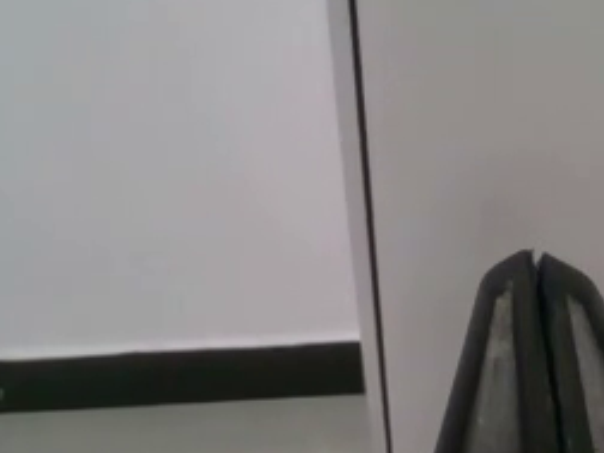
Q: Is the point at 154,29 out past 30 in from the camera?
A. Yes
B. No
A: B
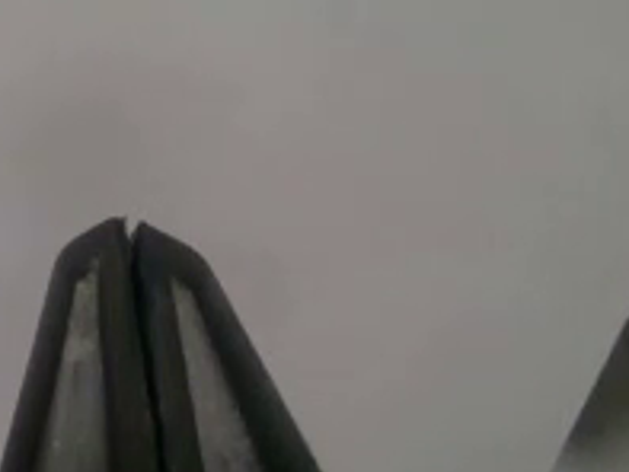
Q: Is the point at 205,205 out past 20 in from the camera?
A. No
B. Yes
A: A
